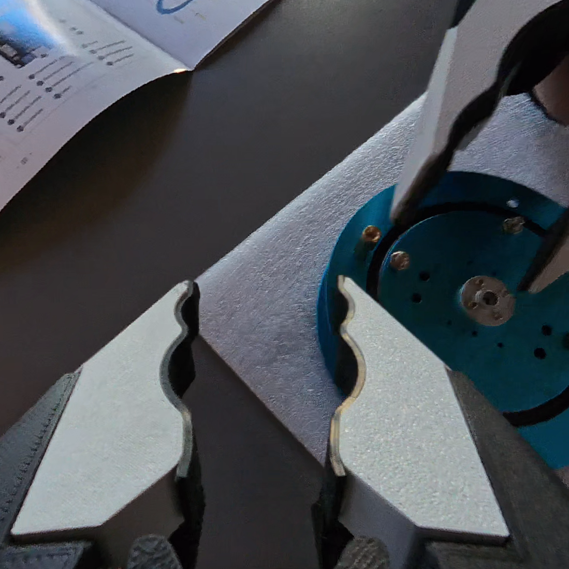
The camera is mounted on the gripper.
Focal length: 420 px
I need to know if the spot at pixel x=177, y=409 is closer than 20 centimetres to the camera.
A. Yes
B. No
A
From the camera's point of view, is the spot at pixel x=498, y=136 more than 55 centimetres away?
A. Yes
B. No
B
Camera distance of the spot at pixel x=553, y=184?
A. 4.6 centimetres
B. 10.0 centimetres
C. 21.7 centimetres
C
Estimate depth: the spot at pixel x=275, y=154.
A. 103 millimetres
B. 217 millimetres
B
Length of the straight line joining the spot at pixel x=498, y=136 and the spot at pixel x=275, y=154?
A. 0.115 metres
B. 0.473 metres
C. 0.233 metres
A
